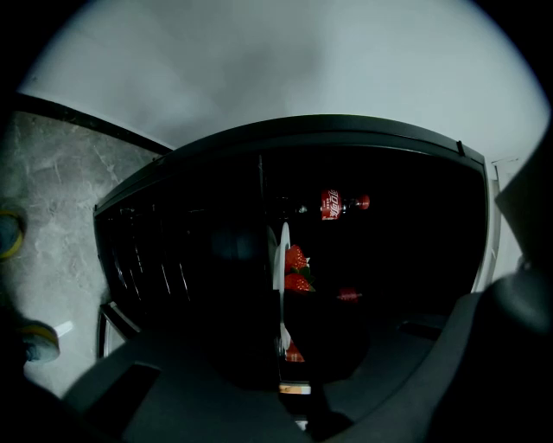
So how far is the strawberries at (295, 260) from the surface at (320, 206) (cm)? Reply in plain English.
The real-world distance between the strawberries at (295, 260) and the surface at (320, 206) is approximately 9.8 cm.
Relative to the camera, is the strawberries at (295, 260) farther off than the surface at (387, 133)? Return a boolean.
true
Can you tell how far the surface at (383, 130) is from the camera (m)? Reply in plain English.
From the viewpoint of this photo, the surface at (383, 130) is 0.081 m away.
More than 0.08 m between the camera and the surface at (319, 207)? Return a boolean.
true
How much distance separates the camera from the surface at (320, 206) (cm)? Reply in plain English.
From the viewpoint of this photo, the surface at (320, 206) is 19.9 cm away.
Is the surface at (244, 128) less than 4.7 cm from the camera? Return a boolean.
false
